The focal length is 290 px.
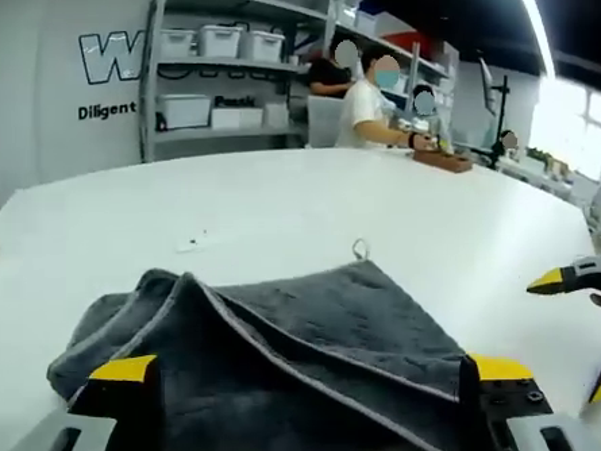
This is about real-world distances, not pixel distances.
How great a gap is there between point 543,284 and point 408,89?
3.65m

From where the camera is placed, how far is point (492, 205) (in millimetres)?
770

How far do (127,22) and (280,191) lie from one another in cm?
236.9

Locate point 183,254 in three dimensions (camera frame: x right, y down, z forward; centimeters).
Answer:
(-16.5, 4.0, 37.6)

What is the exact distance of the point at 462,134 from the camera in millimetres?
4573

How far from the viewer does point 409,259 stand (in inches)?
16.53

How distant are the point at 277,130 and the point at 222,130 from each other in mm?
526

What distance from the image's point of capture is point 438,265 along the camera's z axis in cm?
40.9

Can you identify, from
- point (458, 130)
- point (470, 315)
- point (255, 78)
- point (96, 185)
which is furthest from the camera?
point (458, 130)

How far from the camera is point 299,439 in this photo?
0.15 metres

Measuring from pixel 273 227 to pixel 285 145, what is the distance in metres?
2.67

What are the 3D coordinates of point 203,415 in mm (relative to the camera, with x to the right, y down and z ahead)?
(-66, 124, 151)

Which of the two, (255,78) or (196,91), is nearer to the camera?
(196,91)

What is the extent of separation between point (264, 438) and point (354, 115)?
1.48 meters

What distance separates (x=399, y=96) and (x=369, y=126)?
2.34 metres

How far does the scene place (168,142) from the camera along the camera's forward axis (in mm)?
2214

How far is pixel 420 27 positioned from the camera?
3.62 meters

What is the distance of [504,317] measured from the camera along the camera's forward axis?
0.29 meters

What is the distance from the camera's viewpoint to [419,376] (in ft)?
0.54

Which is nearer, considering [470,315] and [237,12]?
[470,315]

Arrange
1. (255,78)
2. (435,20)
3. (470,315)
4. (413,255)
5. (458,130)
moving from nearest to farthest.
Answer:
(470,315), (413,255), (255,78), (435,20), (458,130)

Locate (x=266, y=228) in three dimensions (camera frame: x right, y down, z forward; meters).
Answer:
(-0.056, 0.005, 0.472)

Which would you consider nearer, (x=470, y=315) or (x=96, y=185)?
(x=470, y=315)
